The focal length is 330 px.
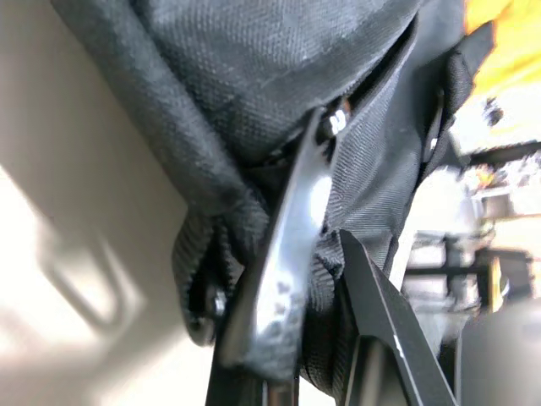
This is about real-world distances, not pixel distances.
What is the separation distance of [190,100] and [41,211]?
0.133 feet

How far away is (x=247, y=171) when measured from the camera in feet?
0.214

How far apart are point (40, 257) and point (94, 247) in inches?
0.42

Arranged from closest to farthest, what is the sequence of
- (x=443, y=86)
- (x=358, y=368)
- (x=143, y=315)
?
1. (x=358, y=368)
2. (x=143, y=315)
3. (x=443, y=86)

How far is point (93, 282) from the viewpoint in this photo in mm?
78

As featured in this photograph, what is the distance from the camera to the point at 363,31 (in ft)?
0.300

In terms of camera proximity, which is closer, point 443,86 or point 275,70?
point 275,70

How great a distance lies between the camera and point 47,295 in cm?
7.1

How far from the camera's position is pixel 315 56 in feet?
0.249

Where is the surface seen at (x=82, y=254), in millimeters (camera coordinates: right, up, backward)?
(-43, -12, -76)

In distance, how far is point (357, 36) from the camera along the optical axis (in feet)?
0.292

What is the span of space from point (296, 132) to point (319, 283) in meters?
0.030

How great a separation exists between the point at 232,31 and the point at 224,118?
1.7 cm

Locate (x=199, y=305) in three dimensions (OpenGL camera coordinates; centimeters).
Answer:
(-1.5, -2.2, -7.0)

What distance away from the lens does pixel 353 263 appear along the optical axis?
70 millimetres

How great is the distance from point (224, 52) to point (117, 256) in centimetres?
5.4

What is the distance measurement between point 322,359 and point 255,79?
5.7cm

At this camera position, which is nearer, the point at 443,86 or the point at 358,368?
the point at 358,368

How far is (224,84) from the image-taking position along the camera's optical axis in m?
0.062

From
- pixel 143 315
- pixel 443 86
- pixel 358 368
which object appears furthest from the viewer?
pixel 443 86

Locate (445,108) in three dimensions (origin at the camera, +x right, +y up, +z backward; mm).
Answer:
(98, 52, -186)

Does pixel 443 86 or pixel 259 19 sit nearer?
pixel 259 19

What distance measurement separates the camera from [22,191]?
6.7cm
